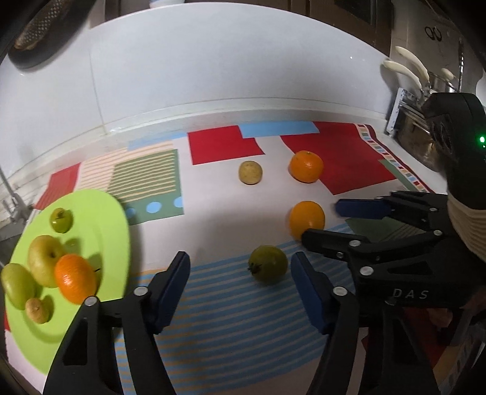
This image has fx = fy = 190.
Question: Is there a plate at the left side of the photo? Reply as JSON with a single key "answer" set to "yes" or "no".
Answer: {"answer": "yes"}

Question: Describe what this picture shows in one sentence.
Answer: Black gripper fingers reach over a table with a colourful patterned covering, where small green and orange round fruits lie loose and more sit on a green plate.

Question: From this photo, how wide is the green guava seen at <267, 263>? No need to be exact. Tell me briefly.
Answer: Maybe 3 centimeters.

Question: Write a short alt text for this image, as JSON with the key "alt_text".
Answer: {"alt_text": "Black gripper above a patterned tabletop with small round fruits and a green plate of fruit"}

